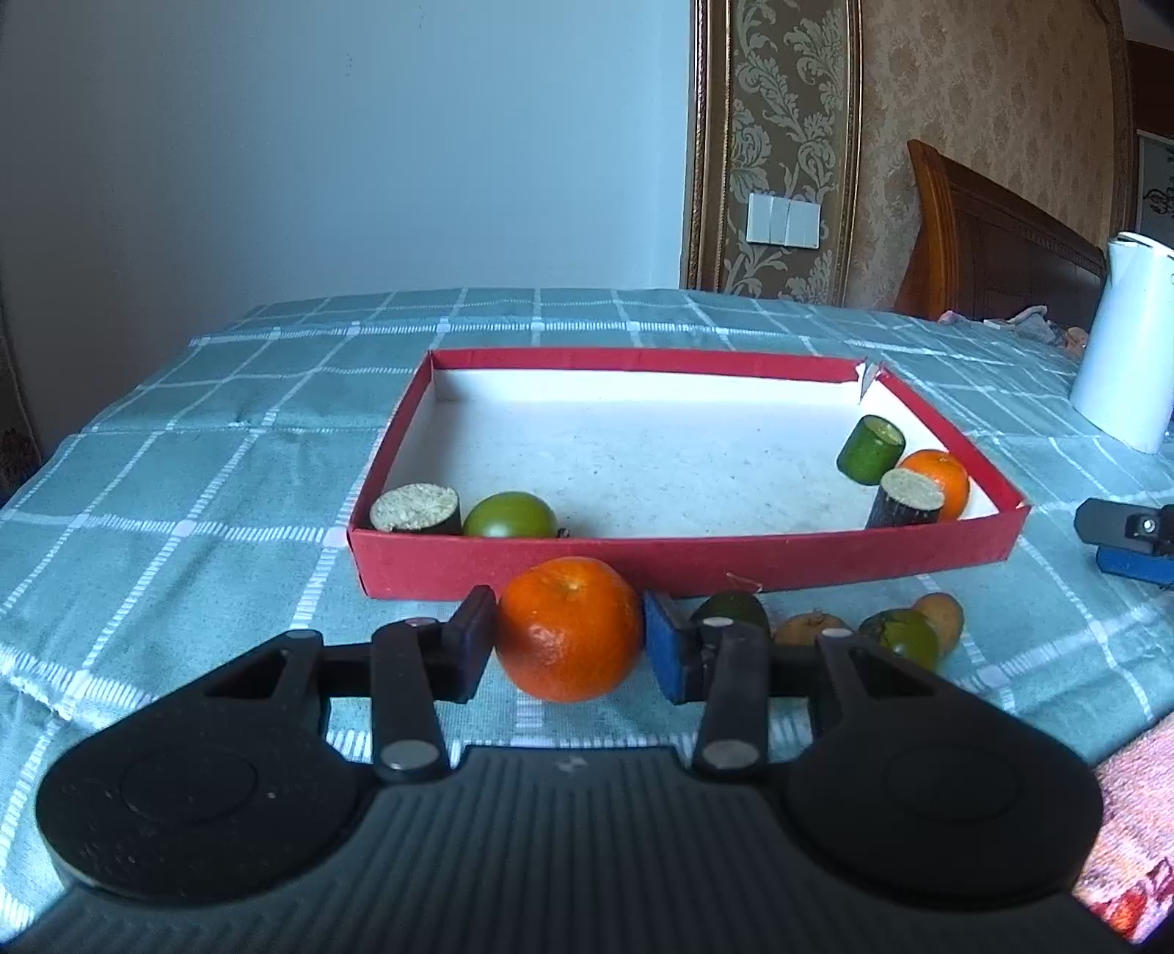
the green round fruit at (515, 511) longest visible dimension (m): 0.031
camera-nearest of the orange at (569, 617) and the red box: orange
